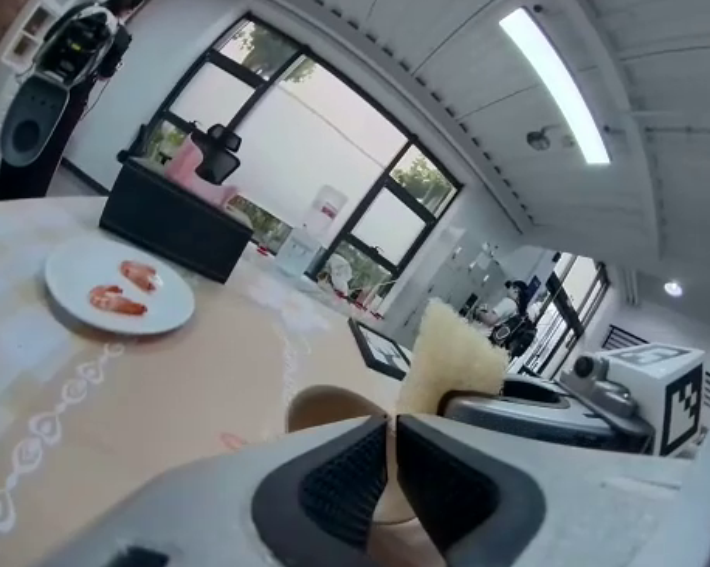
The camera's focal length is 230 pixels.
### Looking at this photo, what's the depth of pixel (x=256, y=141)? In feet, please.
8.0

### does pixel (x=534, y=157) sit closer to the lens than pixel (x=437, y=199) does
yes

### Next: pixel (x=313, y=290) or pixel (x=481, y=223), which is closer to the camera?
pixel (x=313, y=290)

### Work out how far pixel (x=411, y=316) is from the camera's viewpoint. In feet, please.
8.3

